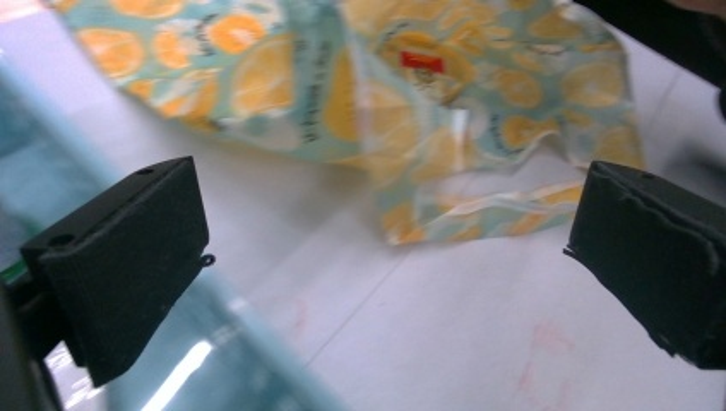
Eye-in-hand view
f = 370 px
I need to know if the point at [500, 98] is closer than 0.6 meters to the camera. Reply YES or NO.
YES
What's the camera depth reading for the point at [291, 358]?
0.185 meters
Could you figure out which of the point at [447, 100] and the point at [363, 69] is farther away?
the point at [447, 100]
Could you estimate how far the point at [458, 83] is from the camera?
0.308 meters
